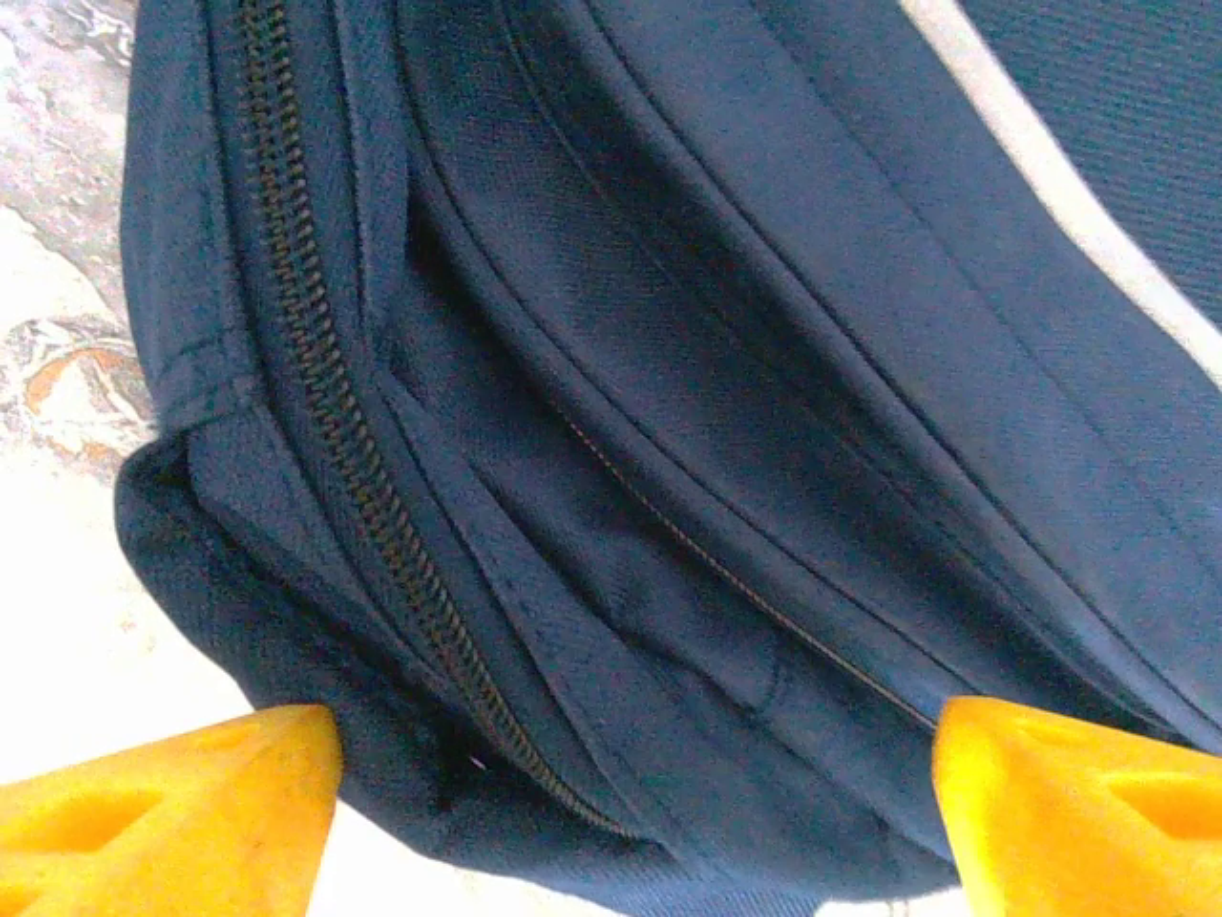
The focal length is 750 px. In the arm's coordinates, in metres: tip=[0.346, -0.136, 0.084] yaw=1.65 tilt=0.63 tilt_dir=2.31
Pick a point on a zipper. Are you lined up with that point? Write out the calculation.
Zipper: pixel (273, 113)
Where the gripper would land if it went straight down: (598, 718)
Offset right in the picture ≈ -0.035 m
Offset up in the picture ≈ 0.073 m
Picture right, in the arm's axes = (cos(yaw), sin(yaw)) = (cos(1.65), sin(1.65)) = (-0.079, 0.997)
Picture up, in the arm's axes = (-sin(yaw), cos(yaw)) = (-0.997, -0.079)
Move = offset right × picture right + offset up × picture up = -0.035 × (-0.079, 0.997) + 0.073 × (-0.997, -0.079) = (-0.070, -0.041) m
New position = tip + move = (0.346, -0.136) + (-0.070, -0.041) = (0.276, -0.177) m
Distance to move = √((-0.070)² + (-0.041)²) = 0.081 m
Lined up (within 0.02 m)? 0.081 ≥ 0.02, so no
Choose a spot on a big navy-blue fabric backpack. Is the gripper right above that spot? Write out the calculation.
Big navy-blue fabric backpack: pixel (676, 392)
Where the gripper would land if it went straight down: (598, 718)
Offset right in the picture ≈ 0.023 m
Offset up in the picture ≈ 0.043 m
Picture right, in the arm's axes = (cos(yaw), sin(yaw)) = (cos(1.65), sin(1.65)) = (-0.079, 0.997)
Picture up, in the arm's axes = (-sin(yaw), cos(yaw)) = (-0.997, -0.079)
Move = offset right × picture right + offset up × picture up = 0.023 × (-0.079, 0.997) + 0.043 × (-0.997, -0.079) = (-0.045, 0.020) m
New position = tip + move = (0.346, -0.136) + (-0.045, 0.020) = (0.301, -0.116) m
Distance to move = √((-0.045)² + 0.020²) = 0.049 m
Lined up (within 0.02 m)? 0.049 ≥ 0.02, so no
